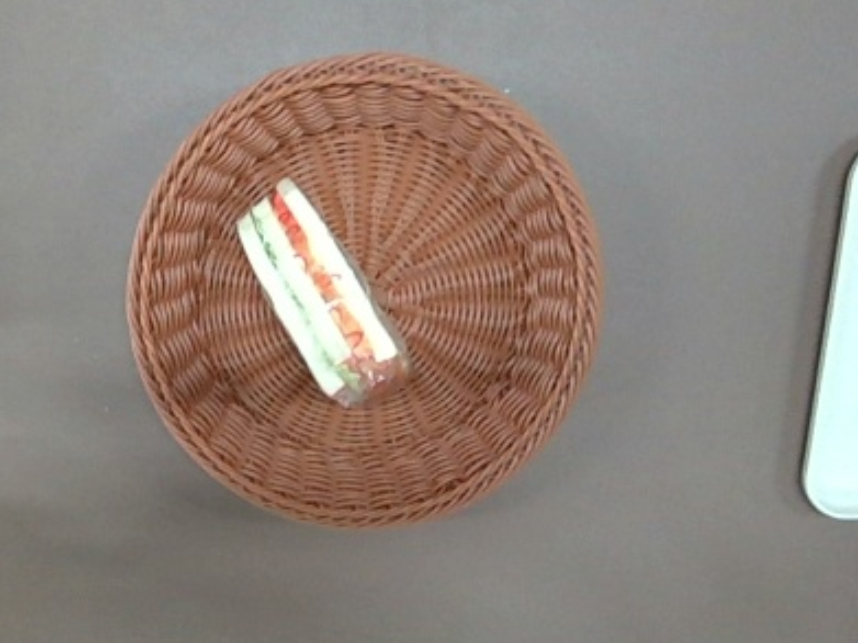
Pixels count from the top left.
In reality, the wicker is 289 mm wide.
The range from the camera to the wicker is 547 mm.
